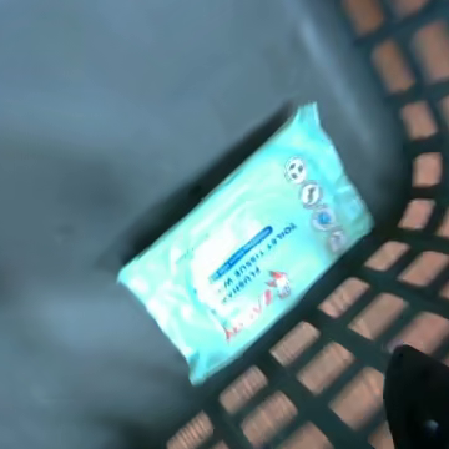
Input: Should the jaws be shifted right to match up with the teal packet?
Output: Yes.
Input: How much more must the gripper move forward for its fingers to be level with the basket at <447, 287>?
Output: 0.083 meters.
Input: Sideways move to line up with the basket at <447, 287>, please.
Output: 0.130 meters right.
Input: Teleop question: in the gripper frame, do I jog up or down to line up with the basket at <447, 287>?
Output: Down.
